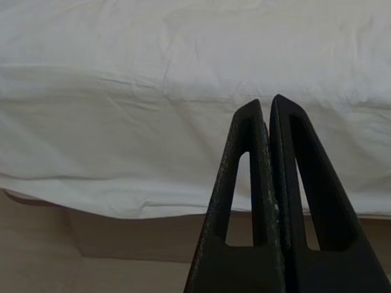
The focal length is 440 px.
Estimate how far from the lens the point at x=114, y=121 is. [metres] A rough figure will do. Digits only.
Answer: 0.69
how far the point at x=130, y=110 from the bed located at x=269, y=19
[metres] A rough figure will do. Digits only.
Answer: 0.28
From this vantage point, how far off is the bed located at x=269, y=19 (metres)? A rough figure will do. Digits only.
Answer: 0.73
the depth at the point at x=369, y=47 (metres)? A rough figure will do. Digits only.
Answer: 0.66
